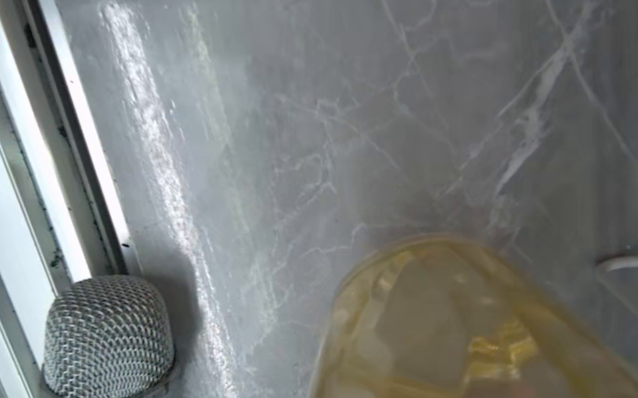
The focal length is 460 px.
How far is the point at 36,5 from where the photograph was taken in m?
0.173

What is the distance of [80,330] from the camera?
14.7 centimetres

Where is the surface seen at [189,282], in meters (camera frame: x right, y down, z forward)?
(-0.054, 0.033, 0.185)

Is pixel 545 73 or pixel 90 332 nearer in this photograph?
pixel 90 332

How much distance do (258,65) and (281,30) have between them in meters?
0.014

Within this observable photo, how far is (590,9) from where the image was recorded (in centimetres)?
16.8

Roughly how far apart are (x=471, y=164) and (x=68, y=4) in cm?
15.6

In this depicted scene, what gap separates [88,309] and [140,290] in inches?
0.76

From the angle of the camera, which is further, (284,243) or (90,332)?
(284,243)

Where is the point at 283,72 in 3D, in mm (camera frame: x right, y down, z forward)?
(-14, -42, 171)

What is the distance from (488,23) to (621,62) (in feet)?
0.162

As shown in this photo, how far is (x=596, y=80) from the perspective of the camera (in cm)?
17.2

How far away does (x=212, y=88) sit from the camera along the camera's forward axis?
172mm

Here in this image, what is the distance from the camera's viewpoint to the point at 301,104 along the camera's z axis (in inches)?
6.82

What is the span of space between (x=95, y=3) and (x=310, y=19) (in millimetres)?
76

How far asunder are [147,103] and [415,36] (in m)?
0.100

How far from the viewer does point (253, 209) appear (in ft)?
0.590

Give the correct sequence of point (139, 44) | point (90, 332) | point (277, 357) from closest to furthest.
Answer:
point (90, 332)
point (139, 44)
point (277, 357)

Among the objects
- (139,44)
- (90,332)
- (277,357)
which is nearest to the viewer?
(90,332)

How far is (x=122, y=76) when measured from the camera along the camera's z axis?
0.562ft

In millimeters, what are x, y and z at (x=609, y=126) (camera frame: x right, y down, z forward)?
(106, -24, 175)

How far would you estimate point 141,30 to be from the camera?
0.554 feet

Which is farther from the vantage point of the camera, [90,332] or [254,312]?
[254,312]
